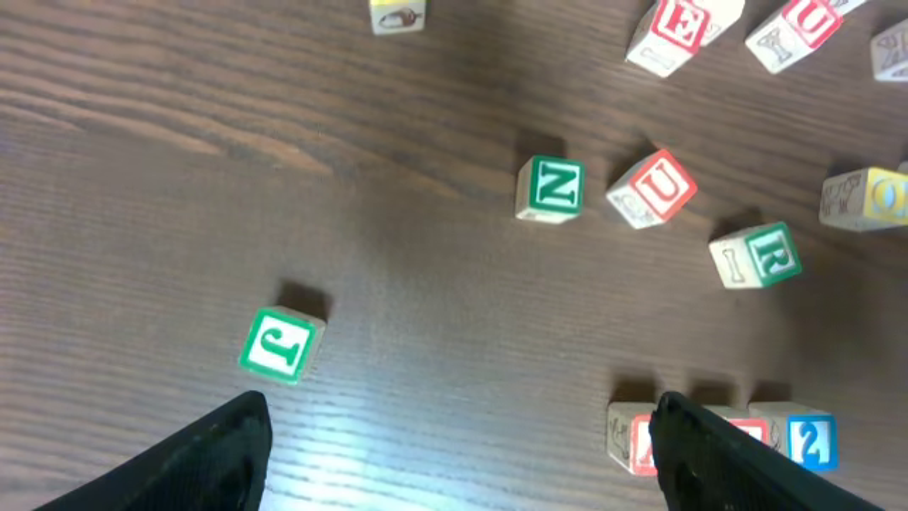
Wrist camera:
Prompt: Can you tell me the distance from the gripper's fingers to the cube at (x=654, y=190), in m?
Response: about 0.202 m

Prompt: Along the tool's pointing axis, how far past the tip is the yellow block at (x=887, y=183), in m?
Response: about 0.188 m

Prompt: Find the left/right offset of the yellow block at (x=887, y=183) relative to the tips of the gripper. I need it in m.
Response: 0.252 m right

